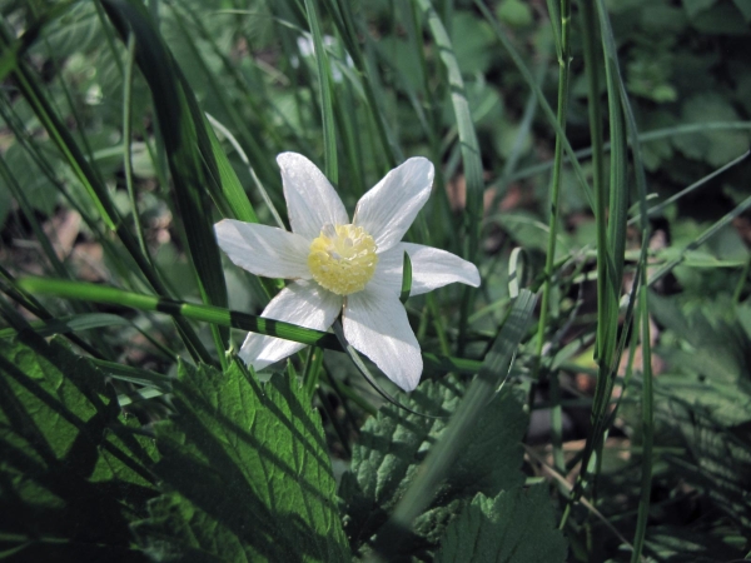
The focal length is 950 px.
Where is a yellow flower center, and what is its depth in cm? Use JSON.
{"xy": [343, 258], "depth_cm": 15.7}
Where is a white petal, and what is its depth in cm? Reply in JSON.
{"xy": [422, 269], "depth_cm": 15.8}
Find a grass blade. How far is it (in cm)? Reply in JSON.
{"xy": [215, 315], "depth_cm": 13.9}
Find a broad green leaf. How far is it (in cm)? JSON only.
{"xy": [412, 444], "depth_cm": 16.5}
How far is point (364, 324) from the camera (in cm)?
15.2
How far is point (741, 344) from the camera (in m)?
0.209
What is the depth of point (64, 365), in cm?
14.3
